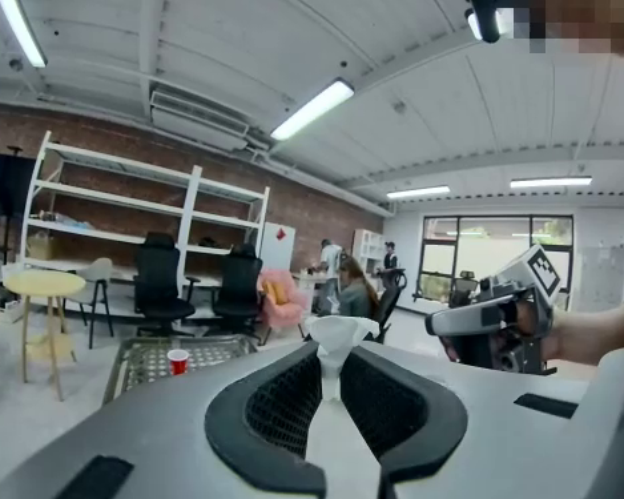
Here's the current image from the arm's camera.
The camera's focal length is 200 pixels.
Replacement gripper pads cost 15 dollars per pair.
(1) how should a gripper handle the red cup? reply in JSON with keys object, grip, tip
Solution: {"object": "red cup", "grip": "light pinch on the sides", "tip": "keep it upright and don't squeeze hard, it may crush or spill"}
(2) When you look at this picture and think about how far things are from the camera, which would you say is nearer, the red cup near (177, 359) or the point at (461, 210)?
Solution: the red cup near (177, 359)
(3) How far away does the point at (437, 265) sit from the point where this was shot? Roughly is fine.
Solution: 454 centimetres
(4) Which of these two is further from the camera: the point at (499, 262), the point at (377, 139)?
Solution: the point at (499, 262)
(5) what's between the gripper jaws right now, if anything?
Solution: something white, like crumpled tissue
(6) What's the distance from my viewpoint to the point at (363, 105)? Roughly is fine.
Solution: 194 centimetres
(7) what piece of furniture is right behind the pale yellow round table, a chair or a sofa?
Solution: a chair
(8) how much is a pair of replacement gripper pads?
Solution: A pair of replacement gripper pads costs 15 dollars.
